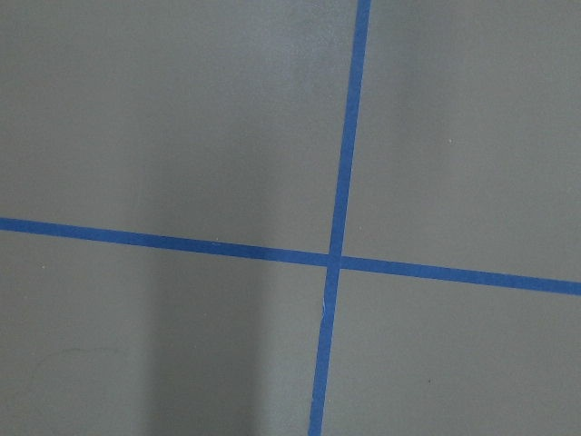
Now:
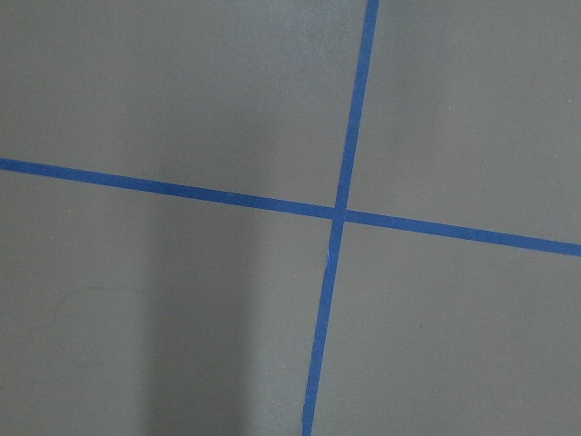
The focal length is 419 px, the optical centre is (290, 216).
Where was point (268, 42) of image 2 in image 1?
[250, 79]
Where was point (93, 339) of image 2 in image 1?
[74, 404]
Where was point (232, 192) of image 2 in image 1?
[218, 241]
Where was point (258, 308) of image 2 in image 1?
[250, 366]
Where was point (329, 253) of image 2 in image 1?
[324, 304]
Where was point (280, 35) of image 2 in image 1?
[262, 71]
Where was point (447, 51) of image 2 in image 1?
[444, 79]
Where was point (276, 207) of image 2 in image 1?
[265, 256]
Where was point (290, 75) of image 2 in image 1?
[274, 114]
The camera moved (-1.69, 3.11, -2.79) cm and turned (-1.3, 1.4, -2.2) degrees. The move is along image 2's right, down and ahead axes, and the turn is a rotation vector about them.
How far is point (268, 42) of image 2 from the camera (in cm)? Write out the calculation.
Match in image 1: (250, 79)
Lens distortion: small
Corrected for the turn = (250, 79) rotated by (1.3, -1.4, 2.2) degrees = (245, 66)
Shift in y = 66 − 42 = 24 px
Pixels from centre = 66 − 216 = -150 px
Depth = (focal length × move down − pixels from centre × move ahead) ÷ shift = (419 × 3.11 − (-150) × (-2.79)) ÷ 24 = (1303.09 − 418.5) ÷ 24 = 884.59 ÷ 24 = 36.9 cm
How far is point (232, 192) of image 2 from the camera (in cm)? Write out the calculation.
Match in image 1: (218, 241)
Lens distortion: small
Corrected for the turn = (218, 241) rotated by (1.3, -1.4, 2.2) degrees = (207, 229)
Shift in y = 229 − 192 = 37 px
Pixels from centre = 229 − 216 = 13 px
Depth = (focal length × move down − pixels from centre × move ahead) ÷ shift = (419 × 3.11 − 13 × (-2.79)) ÷ 37 = (1303.09 − (-36.27)) ÷ 37 = 1339.36 ÷ 37 = 36.2 cm
